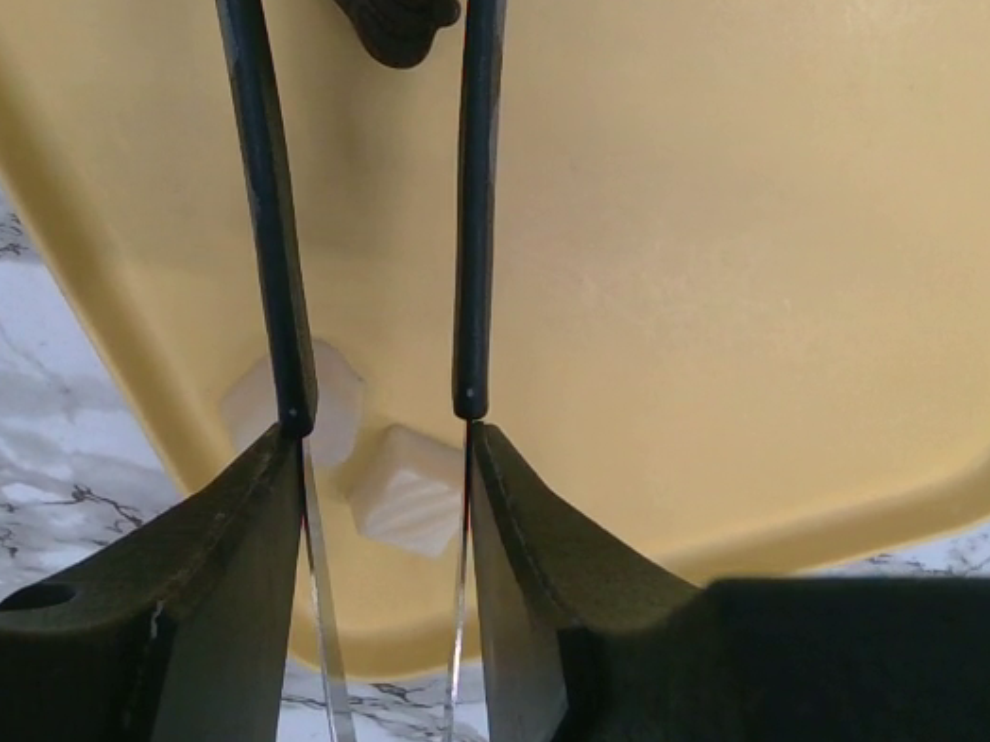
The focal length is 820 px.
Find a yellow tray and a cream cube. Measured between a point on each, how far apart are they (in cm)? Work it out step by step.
Yellow tray: pixel (826, 57), depth ≈ 16.7 cm
Cream cube: pixel (409, 488), depth ≈ 19.5 cm
Difference in the image plane ≈ 12.7 cm
Depth difference = 19.5 − 16.7 = 2.8 cm
Straight-line distance = √(difference in the image plane² + depth difference²) = √(12.7² + 2.8²) = 13.0 cm
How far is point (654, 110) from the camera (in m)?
0.170
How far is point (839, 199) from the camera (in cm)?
18.3
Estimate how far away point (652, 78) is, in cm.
16.7
